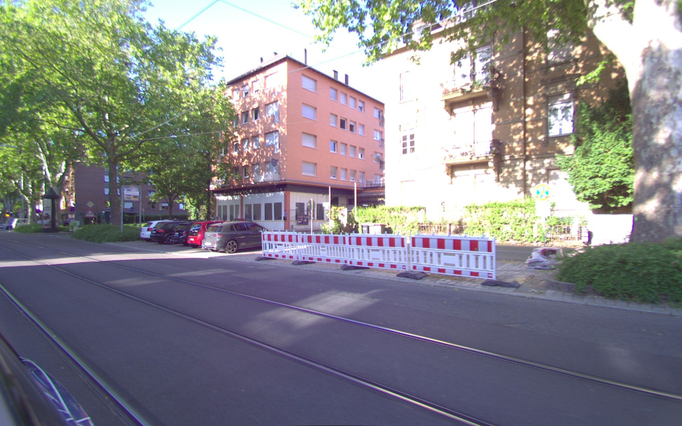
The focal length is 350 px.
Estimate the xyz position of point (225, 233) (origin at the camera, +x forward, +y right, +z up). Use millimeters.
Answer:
(16585, -5161, -995)

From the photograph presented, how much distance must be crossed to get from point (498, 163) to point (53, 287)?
67.3ft

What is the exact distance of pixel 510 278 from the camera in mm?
8050

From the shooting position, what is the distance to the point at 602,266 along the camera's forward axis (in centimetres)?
682

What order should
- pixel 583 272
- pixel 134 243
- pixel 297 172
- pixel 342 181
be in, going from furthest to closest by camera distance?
pixel 342 181, pixel 297 172, pixel 134 243, pixel 583 272

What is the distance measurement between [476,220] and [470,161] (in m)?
4.74

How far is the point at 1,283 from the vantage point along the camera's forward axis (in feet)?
28.3

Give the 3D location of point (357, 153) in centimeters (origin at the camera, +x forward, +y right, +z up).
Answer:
(4233, 264, 675)

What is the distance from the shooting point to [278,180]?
3345 cm

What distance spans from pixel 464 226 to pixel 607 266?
38.7ft

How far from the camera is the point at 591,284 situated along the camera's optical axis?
22.5 feet

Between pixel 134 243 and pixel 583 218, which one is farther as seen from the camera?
pixel 134 243

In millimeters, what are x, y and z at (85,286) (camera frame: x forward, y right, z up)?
(8126, -5736, -1660)

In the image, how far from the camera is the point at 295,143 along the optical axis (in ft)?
112

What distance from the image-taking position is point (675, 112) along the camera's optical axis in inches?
287

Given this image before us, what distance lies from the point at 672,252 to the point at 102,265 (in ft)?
49.7

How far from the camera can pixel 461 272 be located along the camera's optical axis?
862 cm

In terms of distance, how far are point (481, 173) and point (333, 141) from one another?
2059cm

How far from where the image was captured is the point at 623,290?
21.4 feet

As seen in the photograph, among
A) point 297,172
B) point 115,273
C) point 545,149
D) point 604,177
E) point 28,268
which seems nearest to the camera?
point 115,273

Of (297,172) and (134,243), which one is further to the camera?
(297,172)

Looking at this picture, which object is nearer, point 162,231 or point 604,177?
point 604,177

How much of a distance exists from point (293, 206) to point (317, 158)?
583 cm
